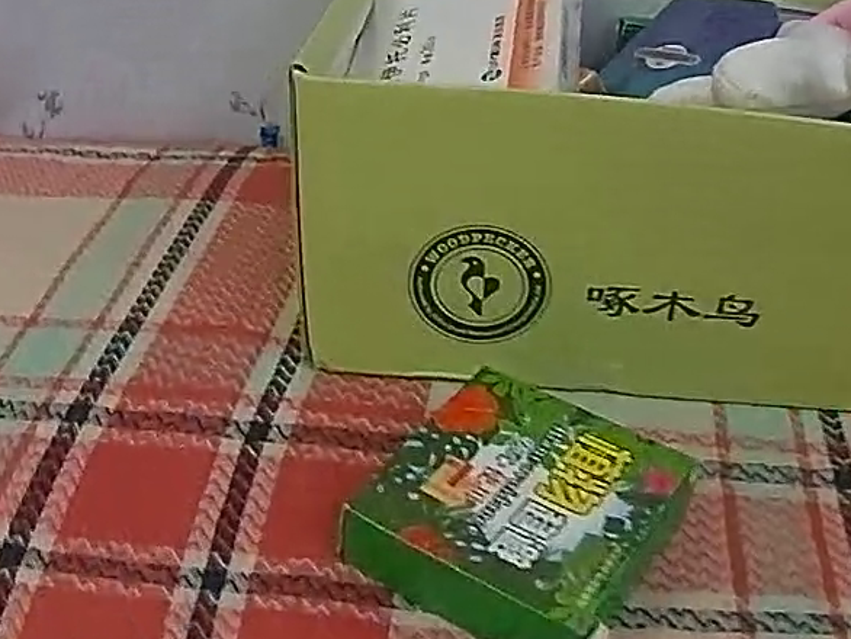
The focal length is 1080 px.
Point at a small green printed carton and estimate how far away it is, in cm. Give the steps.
Location: (517, 516)
Endpoints: (400, 447), (635, 578)
Size in the image = √((635 - 400)² + (578 - 447)²) = 269 px
True size ≈ 6.2 cm
Depth = focal length · true size / size in the image = 1080 · 6.2 / 269 = 24.9 cm
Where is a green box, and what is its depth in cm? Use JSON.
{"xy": [694, 253], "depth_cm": 26.9}
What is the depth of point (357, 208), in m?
0.262
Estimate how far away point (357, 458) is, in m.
0.270
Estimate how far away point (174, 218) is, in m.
0.352
